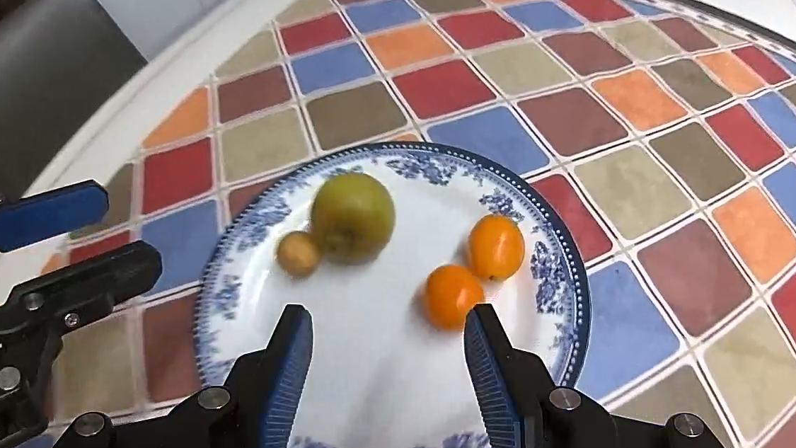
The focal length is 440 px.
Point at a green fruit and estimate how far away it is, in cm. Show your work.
Pixel: (352, 211)
Endpoints: (352, 173), (352, 262)
Size in the image = 262 - 173 = 89 px
Actual size ≈ 4.9 cm
Distance from the camera = focal length · actual size / size in the image = 440 · 4.9 / 89 = 24.2 cm
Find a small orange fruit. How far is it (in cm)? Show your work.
Pixel: (497, 249)
Endpoints: (496, 215), (496, 280)
Size in the image = 280 - 215 = 65 px
Actual size ≈ 3.5 cm
Distance from the camera = focal length · actual size / size in the image = 440 · 3.5 / 65 = 23.7 cm
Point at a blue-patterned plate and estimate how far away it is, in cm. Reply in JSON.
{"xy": [387, 424], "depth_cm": 19.2}
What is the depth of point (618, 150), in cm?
28.7
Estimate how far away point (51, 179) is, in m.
0.348
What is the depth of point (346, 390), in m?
0.206
